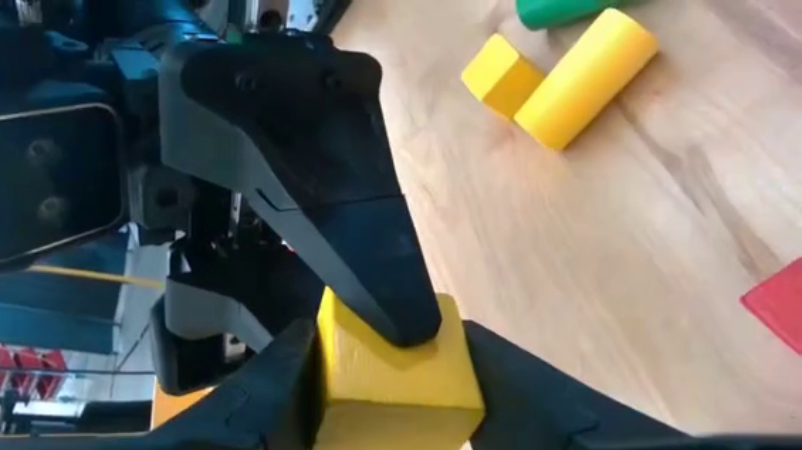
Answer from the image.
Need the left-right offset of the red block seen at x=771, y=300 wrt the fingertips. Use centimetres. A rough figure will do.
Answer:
11 centimetres right.
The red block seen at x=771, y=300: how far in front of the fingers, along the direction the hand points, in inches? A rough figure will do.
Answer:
1 inch in the pointing direction.
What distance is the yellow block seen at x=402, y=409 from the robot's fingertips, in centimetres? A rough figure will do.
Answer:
It measures 3 centimetres.
